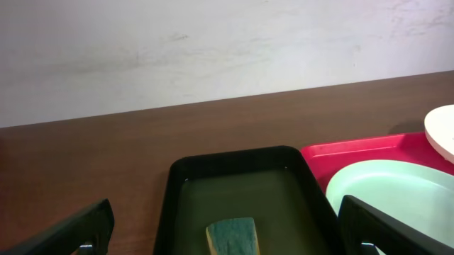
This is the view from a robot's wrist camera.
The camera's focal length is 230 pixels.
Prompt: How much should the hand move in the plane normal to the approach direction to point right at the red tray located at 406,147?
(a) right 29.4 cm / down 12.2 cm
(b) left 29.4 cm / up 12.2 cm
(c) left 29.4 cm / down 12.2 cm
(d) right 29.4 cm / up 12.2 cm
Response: (a)

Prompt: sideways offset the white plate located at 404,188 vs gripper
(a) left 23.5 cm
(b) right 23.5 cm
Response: (b)

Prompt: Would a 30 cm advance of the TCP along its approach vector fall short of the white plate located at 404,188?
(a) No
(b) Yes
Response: (a)

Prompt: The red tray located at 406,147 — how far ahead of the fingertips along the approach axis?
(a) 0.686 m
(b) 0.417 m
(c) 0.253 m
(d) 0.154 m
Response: (c)

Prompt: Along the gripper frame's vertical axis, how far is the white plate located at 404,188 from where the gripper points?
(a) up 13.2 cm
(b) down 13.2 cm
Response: (b)

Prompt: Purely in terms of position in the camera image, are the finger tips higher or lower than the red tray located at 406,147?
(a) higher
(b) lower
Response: (b)

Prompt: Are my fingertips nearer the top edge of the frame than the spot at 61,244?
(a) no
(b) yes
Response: (b)

